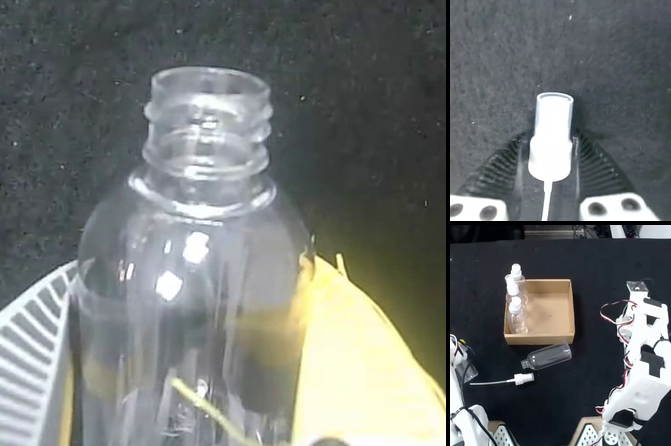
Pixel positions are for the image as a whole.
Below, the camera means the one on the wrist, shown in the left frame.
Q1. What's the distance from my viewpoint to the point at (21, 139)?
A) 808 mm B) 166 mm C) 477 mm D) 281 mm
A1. B)

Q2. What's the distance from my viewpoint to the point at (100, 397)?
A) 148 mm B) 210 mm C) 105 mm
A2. C)

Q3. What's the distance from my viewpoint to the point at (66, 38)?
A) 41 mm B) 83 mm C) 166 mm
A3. C)

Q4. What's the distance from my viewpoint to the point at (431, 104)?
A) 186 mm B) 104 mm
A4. A)

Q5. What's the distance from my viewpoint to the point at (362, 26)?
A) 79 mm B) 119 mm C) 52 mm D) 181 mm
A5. D)

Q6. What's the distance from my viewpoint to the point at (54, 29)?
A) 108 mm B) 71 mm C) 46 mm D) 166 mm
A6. D)

